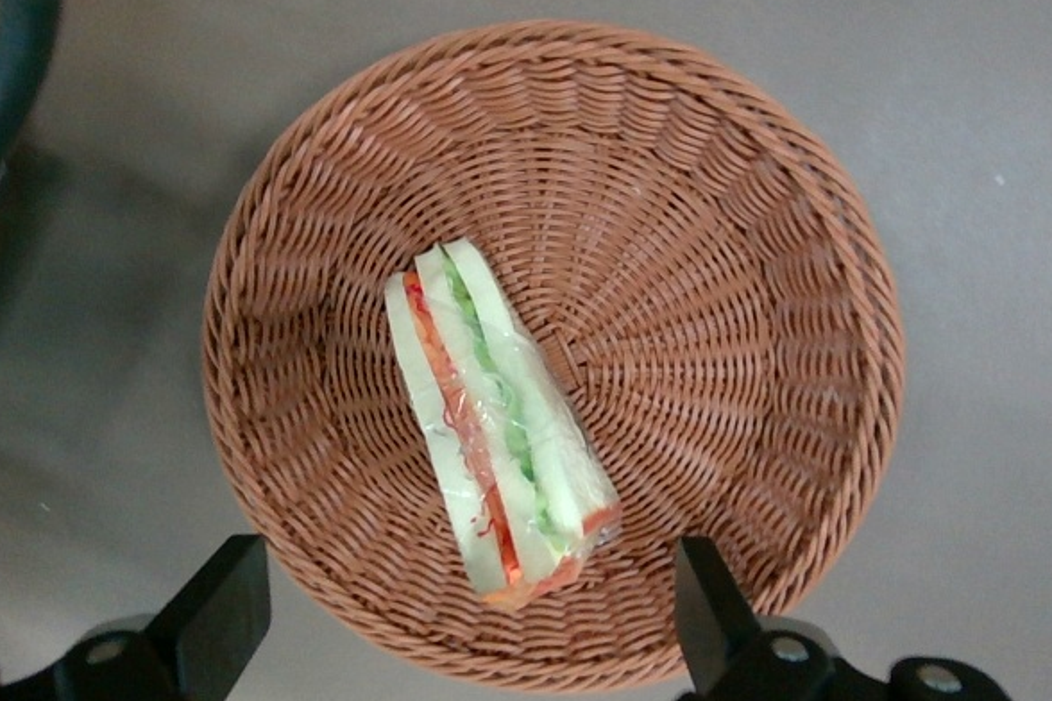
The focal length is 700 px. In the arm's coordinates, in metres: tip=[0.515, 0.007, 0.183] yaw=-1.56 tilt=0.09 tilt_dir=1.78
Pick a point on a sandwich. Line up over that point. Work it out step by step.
Sandwich: pixel (494, 422)
Going straight down, the gripper lands at: (514, 425)
Offset right in the picture ≈ -0.008 m
Offset up in the picture ≈ 0.000 m
Picture right, in the arm's axes = (cos(yaw), sin(yaw)) = (cos(-1.56), sin(-1.56)) = (0.011, -1.000)
Picture up, in the arm's axes = (-sin(yaw), cos(yaw)) = (1.000, 0.011)
Move = offset right · picture right + offset up · picture up = -0.008 · (0.011, -1.000) + 0.000 · (1.000, 0.011) = (0.000, 0.008) m
Target = tip + move = (0.515, 0.007) + (0.000, 0.008) = (0.515, 0.015) m
Length of the move = √(0.000² + 0.008²) = 0.008 m
Already lined up (within 0.02 m)? 0.008 < 0.02, so yes
